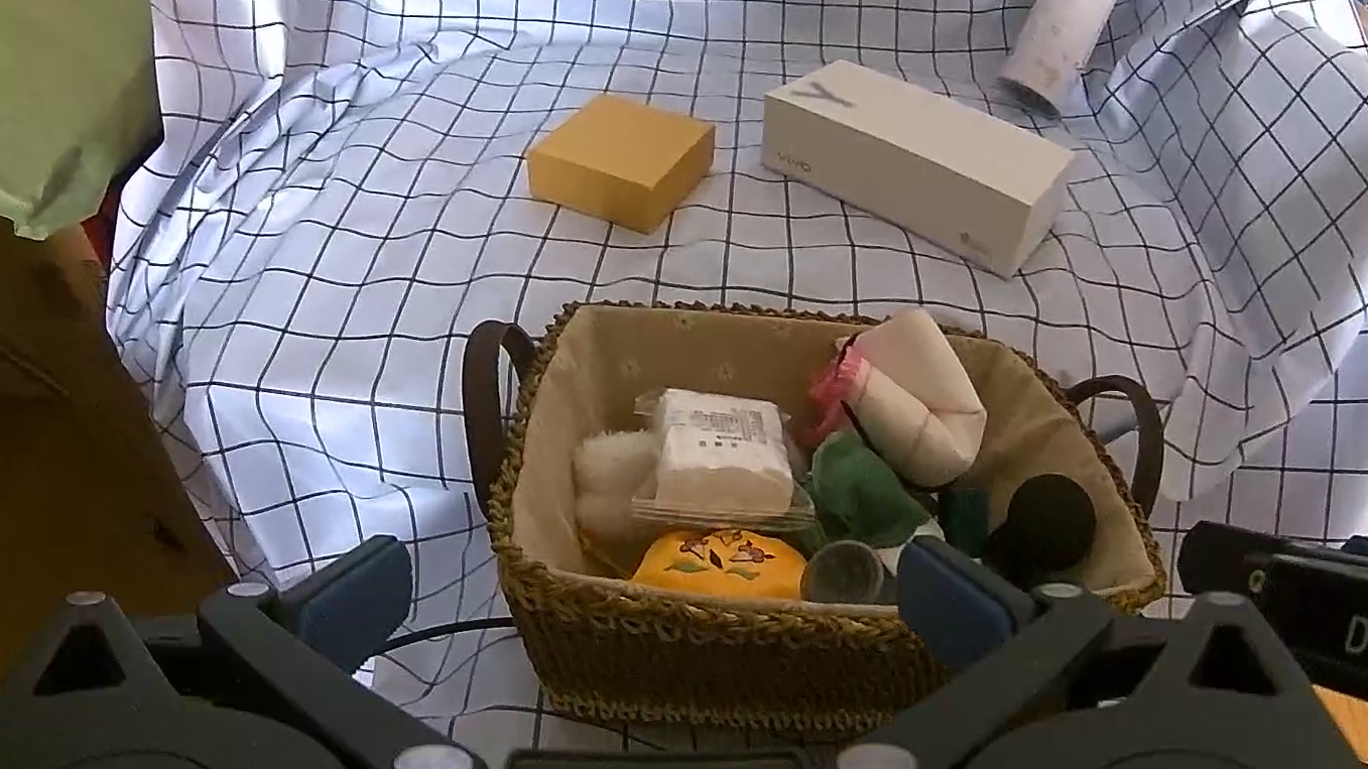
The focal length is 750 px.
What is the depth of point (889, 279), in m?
0.38
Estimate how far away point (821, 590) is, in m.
0.22
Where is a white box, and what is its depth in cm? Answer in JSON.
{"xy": [979, 185], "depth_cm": 37.0}
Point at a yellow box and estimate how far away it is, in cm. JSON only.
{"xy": [626, 163], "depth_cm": 41.9}
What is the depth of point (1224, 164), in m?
0.39
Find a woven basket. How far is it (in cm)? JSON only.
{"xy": [614, 650], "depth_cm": 20.6}
